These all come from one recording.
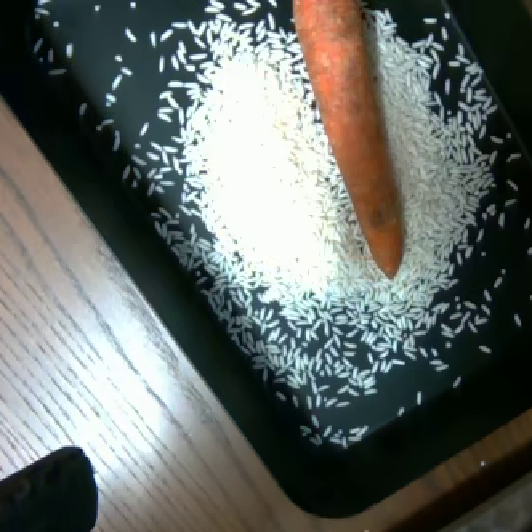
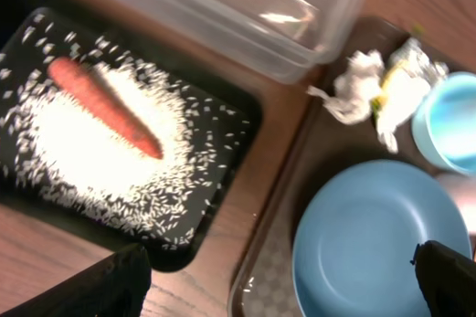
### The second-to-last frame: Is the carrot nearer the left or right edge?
Right

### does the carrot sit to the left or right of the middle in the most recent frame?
Left

